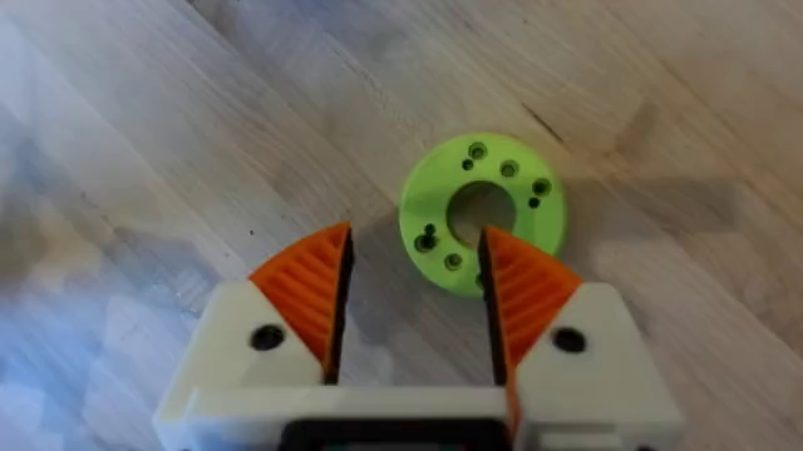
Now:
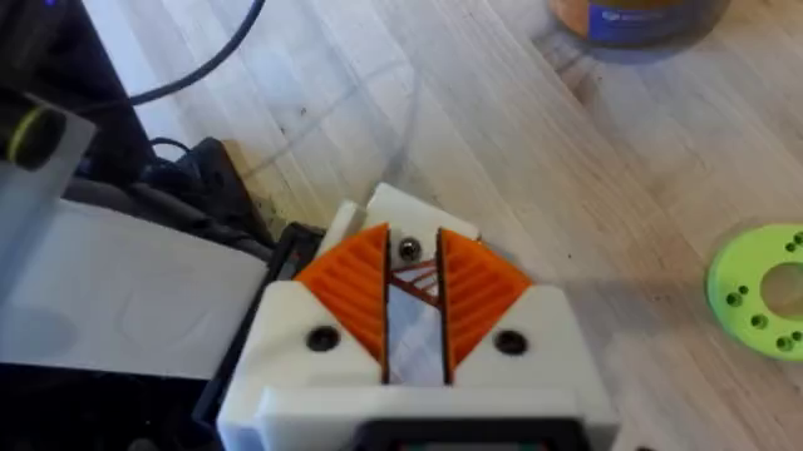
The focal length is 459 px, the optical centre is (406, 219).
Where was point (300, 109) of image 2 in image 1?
out of view
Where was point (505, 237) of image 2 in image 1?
[175, 226]
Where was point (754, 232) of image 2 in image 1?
[427, 156]
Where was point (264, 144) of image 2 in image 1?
out of view
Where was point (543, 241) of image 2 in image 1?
[219, 220]
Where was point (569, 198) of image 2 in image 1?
[235, 161]
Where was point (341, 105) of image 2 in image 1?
out of view
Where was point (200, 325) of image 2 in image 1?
out of view
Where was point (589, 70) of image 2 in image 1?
out of view
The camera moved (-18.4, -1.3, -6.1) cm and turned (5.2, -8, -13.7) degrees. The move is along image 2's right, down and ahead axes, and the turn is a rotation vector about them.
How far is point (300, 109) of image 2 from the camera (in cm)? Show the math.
Same point in image 1: out of view, so can't triangulate
Depth by eye ~ 43.0 cm
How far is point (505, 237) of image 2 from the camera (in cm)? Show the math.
Same point in image 1: (175, 226)
Lens distortion: small
With the camera's turn undone = (175, 226) rotated by (-5.2, 8, 13.7) degrees = (250, 221)
Disparity in x = 250 - 505 = -255 px
Pixels from centre = 250 - 406 = -156 px
Depth = (focal length * move right - pixels from centre * move ahead) / disparity = (459 * (-18.4) - (-156) * (-6.1)) / (-255) = (-8445.6 - 951.6) / (-255) = -9397.2 / (-255) = 36.9 cm
